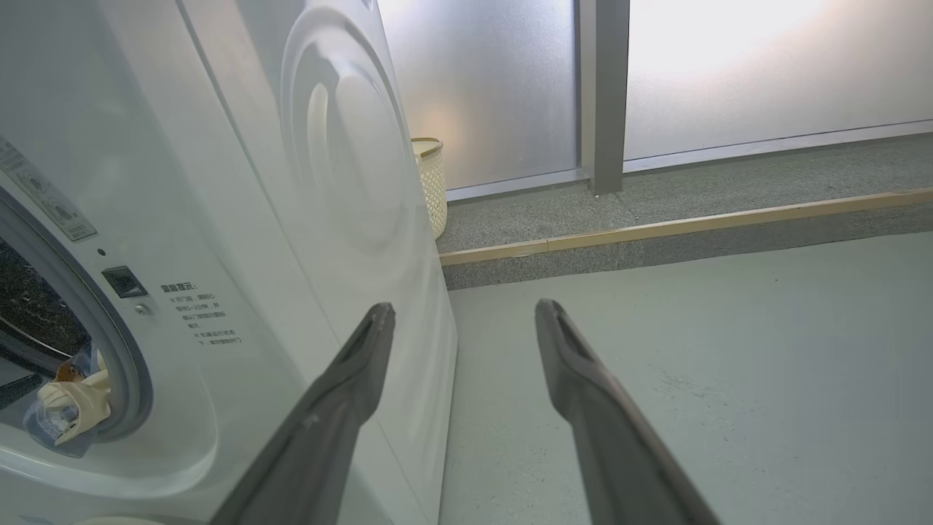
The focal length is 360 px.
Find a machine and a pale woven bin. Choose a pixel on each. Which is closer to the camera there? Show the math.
Machine: pixel (215, 227), depth ≈ 18.9 cm
Pale woven bin: pixel (428, 146), depth ≈ 94.3 cm
Comparison: 18.9 < 94.3
Closer: machine
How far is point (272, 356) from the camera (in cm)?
23.2
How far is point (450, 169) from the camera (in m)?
1.238
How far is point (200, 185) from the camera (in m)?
0.181
